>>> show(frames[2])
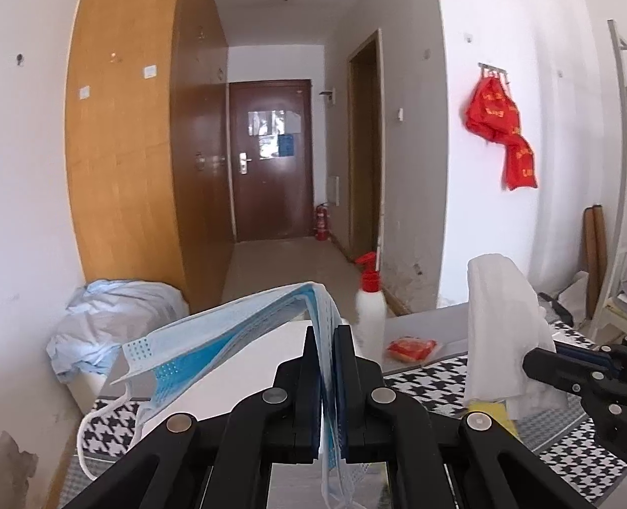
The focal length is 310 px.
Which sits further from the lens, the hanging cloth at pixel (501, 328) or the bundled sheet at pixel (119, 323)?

I'd go with the bundled sheet.

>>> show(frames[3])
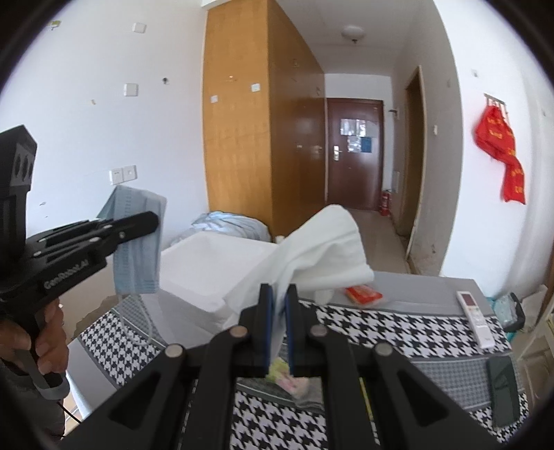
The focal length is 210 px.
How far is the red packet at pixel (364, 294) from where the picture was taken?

Its depth is about 41.7 centimetres.

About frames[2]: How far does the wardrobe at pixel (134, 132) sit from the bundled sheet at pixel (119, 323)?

Straight line: 82.3 centimetres.

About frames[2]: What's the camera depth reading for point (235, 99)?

I'd say 339.7 centimetres.

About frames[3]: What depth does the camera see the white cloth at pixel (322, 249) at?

Depth: 13.9 centimetres.

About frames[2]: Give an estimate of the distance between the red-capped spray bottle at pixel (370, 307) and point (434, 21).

Best guess: 156.6 centimetres.

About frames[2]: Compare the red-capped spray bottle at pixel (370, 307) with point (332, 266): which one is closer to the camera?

I'd say the red-capped spray bottle at pixel (370, 307).

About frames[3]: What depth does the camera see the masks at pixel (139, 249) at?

I'd say 15.1 centimetres.

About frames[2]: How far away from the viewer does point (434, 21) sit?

The depth is 115.9 centimetres.

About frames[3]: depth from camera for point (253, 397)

Around 24.0 centimetres.

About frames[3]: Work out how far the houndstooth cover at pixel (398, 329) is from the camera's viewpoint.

Looks like 33.6 centimetres.

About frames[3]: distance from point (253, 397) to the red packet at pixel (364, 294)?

Estimated: 30.2 centimetres.

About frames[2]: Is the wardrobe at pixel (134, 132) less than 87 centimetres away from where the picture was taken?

No

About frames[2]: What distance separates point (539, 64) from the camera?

The camera is 122.1 centimetres from point (539, 64).

